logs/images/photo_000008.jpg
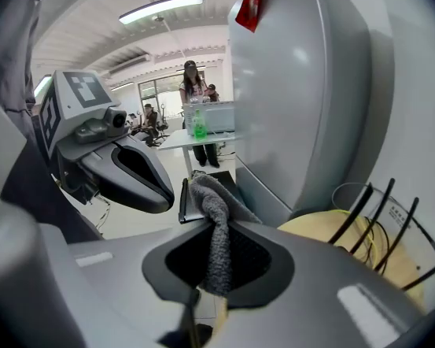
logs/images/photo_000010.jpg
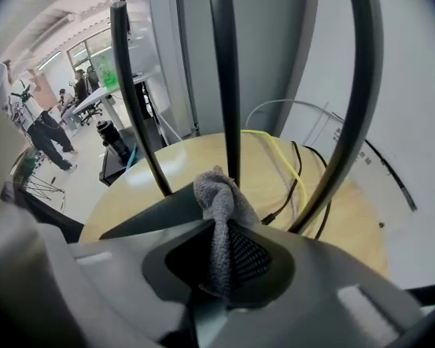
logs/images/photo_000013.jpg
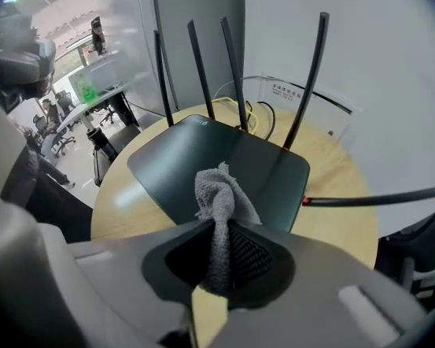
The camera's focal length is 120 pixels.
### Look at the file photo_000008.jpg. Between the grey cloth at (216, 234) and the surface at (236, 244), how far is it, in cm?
1.9 cm

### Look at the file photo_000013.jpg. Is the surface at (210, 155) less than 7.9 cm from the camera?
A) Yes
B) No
B

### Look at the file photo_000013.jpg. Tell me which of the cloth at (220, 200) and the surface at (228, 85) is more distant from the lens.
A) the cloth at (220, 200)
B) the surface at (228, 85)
B

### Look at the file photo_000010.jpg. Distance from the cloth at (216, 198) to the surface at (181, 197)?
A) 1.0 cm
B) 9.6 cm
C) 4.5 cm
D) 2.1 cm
C

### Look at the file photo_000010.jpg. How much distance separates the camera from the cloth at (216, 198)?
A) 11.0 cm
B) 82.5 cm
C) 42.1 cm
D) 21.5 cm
A

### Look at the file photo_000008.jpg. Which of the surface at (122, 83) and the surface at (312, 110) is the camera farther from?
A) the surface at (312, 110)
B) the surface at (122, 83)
B

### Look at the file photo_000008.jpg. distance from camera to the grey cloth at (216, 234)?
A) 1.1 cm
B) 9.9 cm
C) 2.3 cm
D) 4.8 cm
B

